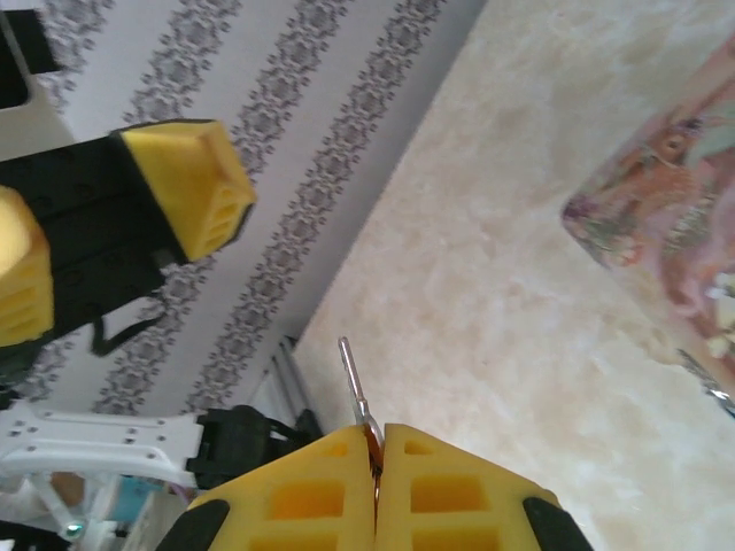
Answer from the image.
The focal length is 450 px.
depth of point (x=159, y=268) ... 20.2 cm
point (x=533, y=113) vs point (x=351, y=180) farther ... point (x=351, y=180)
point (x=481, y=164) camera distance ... 52.3 cm
